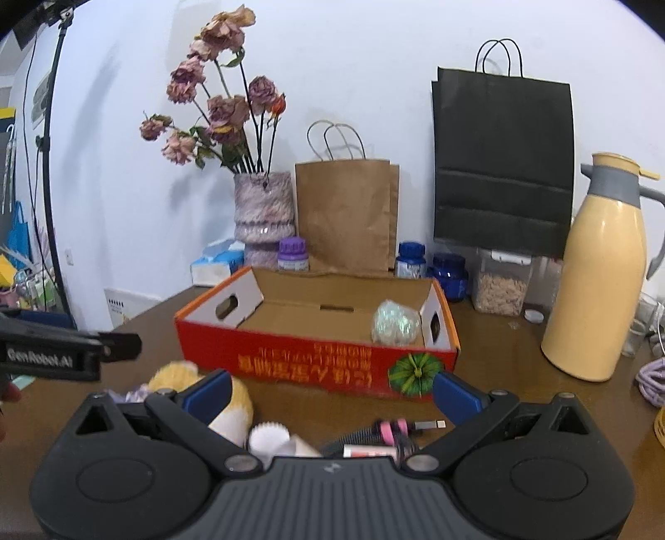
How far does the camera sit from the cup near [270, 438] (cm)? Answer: roughly 24.7 cm
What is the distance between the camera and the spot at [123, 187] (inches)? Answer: roughly 33.7 in
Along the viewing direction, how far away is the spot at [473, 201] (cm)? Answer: roughly 46.6 cm
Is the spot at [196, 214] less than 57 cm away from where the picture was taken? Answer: nope
